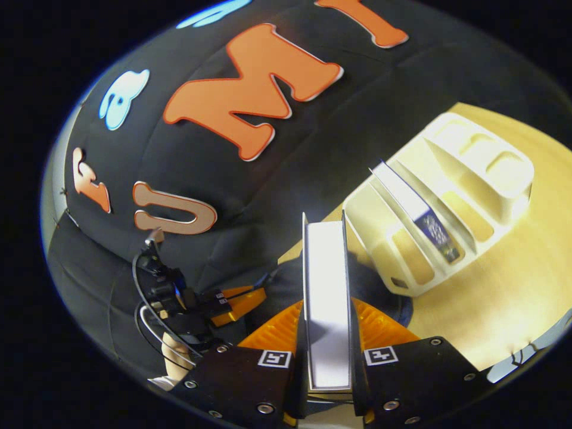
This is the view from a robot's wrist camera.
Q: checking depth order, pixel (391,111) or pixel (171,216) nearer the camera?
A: Pixel (391,111)
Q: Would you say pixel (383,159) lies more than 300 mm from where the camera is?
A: Yes
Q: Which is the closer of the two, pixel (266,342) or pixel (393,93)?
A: Pixel (266,342)
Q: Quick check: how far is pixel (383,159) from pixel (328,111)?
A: Roughly 265 mm
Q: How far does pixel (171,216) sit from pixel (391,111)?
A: Roughly 755 mm
